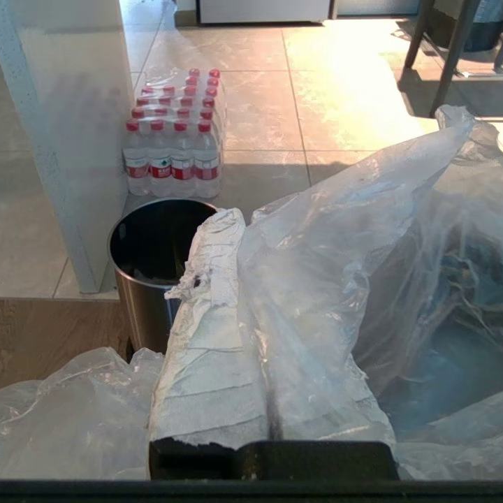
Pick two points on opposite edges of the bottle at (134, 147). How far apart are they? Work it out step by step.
Actual size ≈ 20.8 cm
Opposite edges: (131, 119), (140, 195)
Size in the image = √((140 − 131)² + (195 − 119)²) = 77 px
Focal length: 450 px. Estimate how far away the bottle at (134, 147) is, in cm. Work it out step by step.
Distance = focal length × actual size ÷ size in the image = 450 × 20.8 ÷ 77 = 121.6 cm
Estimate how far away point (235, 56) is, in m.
1.970
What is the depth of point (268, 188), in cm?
126.8
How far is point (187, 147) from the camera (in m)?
1.152
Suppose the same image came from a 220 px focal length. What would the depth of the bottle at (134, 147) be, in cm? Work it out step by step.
Distance = focal length × actual size ÷ size in the image = 220 × 20.8 ÷ 77 = 59.4 cm
